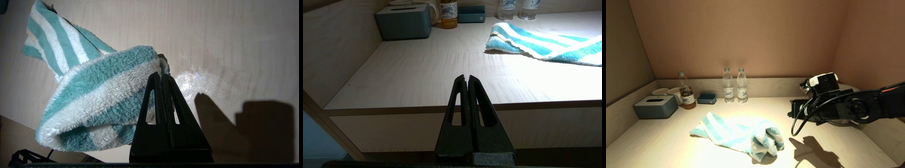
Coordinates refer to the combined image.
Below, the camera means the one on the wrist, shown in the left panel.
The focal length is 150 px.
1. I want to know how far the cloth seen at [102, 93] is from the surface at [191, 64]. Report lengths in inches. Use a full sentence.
Taking depth into account, the cloth seen at [102, 93] and the surface at [191, 64] are 5.8 inches apart.
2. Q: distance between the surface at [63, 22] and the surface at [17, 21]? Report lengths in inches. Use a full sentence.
The estimated distance from the surface at [17, 21] to the surface at [63, 22] is 10.2 inches.
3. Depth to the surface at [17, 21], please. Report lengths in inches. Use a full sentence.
The surface at [17, 21] is at a depth of 18.2 inches.
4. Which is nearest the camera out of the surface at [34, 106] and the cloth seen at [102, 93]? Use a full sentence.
The surface at [34, 106] and the cloth seen at [102, 93] differ in depth, and the closer of them is the cloth seen at [102, 93].
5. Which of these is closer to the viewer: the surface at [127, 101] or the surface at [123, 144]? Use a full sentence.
Of the surface at [127, 101] and the surface at [123, 144], the shallower in depth is the surface at [127, 101].
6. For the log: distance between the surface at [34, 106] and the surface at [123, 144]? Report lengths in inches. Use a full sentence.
As the crow flies, the surface at [34, 106] to the surface at [123, 144] is 12.1 inches.
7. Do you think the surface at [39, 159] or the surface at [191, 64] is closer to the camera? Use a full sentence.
Between the surface at [39, 159] and the surface at [191, 64], the one that comes first in depth is the surface at [191, 64].
